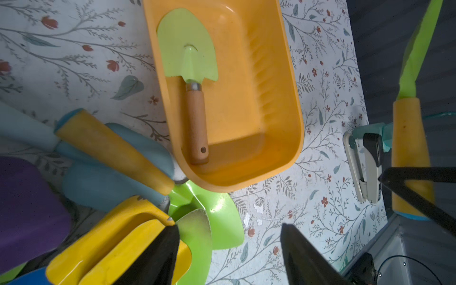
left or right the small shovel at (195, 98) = left
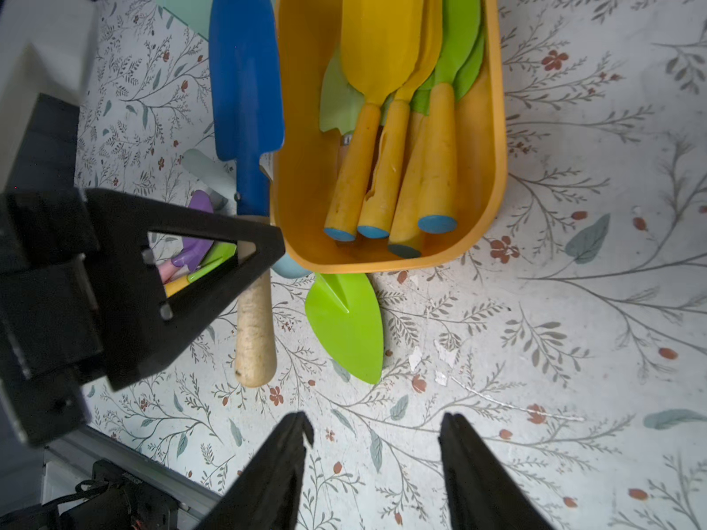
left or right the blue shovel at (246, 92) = left
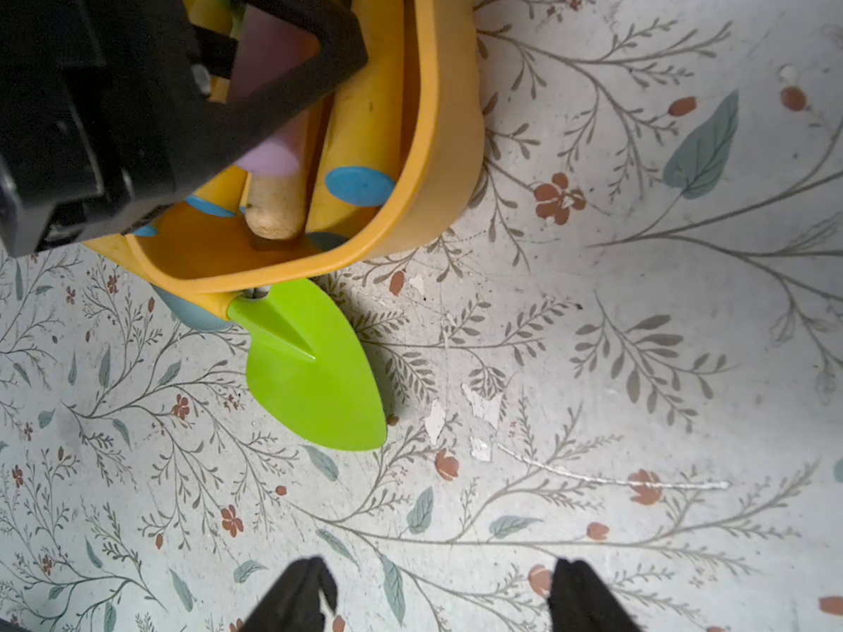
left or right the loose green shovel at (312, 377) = left
